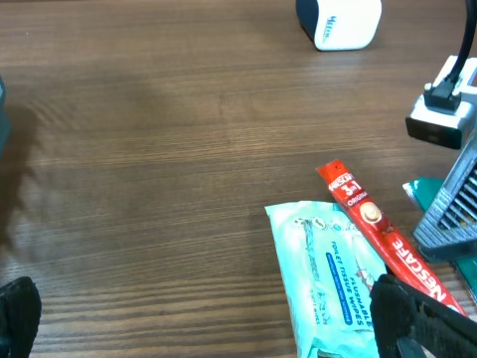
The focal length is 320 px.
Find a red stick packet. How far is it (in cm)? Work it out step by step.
Position in the image: (395, 249)
Opposite edges: (378, 253), (401, 233)
Apparent size = √((401 - 378)² + (253 - 233)²) = 30 px
True size ≈ 2.2 cm
Distance = focal length × true size / apparent size = 320 × 2.2 / 30 = 23.5 cm
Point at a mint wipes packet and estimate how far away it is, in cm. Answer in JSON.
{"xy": [330, 263], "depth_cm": 21.4}
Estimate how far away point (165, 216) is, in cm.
27.3
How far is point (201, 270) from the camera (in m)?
0.24
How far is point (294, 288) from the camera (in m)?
0.21
